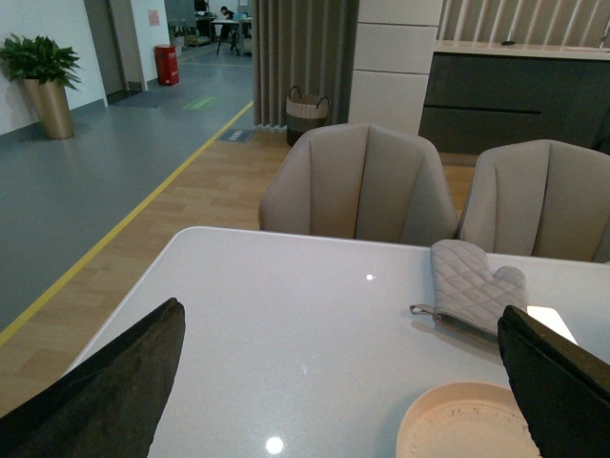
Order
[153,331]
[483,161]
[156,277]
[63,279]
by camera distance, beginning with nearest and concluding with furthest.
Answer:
[153,331] → [156,277] → [483,161] → [63,279]

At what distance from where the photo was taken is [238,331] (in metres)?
0.57

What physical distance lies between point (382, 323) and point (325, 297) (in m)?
0.11

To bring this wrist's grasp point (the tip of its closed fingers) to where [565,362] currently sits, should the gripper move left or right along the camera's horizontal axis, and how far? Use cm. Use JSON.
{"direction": "right", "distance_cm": 4.4}

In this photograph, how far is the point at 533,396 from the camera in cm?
8.6

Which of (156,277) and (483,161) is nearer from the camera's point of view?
(156,277)

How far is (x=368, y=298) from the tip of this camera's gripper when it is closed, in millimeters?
557

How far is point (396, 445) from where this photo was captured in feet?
1.39

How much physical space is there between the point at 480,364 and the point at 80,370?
558 millimetres

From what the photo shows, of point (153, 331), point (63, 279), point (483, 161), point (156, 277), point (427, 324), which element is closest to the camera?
point (153, 331)

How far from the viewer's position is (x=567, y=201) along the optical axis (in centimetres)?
86.2

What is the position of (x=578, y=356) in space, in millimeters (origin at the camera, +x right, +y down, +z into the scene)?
(57, 25, 79)

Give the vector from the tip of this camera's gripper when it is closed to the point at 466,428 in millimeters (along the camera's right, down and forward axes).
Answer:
(176, 201, 330)

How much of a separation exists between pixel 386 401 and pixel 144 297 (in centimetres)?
41.6

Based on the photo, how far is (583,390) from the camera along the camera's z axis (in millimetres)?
72

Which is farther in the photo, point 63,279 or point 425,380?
point 63,279

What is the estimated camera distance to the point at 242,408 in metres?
0.46

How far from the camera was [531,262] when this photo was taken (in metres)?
0.74

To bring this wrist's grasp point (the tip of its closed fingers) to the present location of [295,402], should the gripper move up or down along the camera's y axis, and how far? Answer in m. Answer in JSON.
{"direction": "down", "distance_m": 0.185}

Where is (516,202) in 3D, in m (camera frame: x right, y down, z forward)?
(0.485, -0.073, 0.867)

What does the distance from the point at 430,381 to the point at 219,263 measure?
41.8 centimetres

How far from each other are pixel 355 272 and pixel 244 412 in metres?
0.33

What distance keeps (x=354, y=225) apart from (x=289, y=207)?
187 millimetres

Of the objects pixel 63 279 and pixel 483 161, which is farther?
pixel 63 279

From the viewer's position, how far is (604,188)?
0.84 metres

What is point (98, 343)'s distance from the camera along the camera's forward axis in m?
0.54

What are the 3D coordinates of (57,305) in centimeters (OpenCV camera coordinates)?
(-103.0, 29.7, 157.2)
